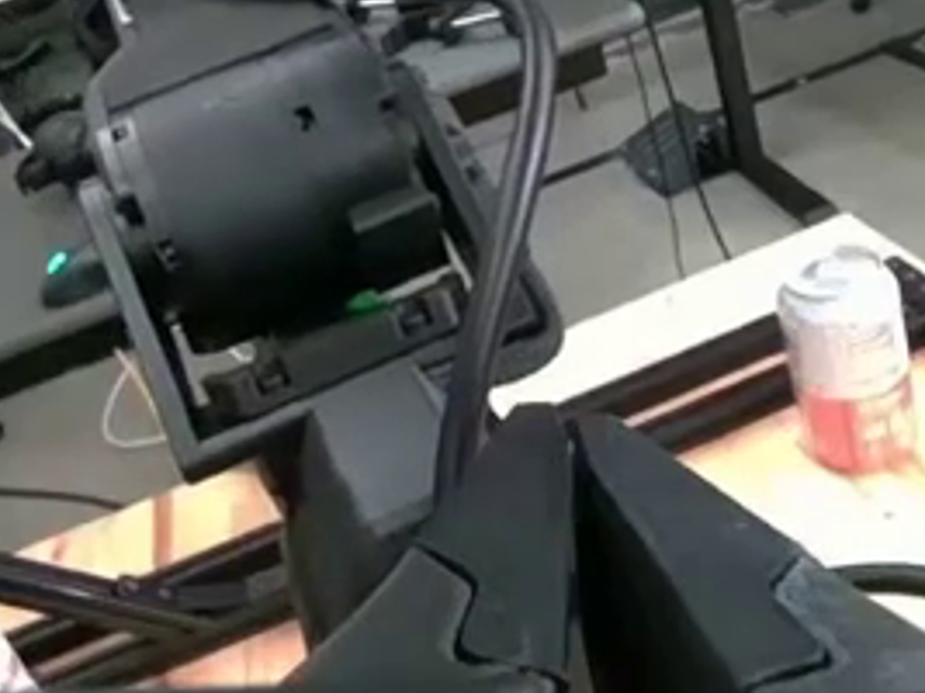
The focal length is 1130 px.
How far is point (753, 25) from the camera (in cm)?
372.0
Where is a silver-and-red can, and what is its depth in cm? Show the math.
Pixel: (847, 334)
Edge pixels: (831, 253), (867, 472)
Size in pixels = sqrt((867 - 831)^2 + (472 - 253)^2) = 222 px
Physical size ≈ 13.0 cm
Depth = focal length * physical size / size in pixels = 1130 * 13.0 / 222 = 66.2 cm
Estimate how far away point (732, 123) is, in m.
2.81
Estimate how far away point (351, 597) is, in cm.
18.0
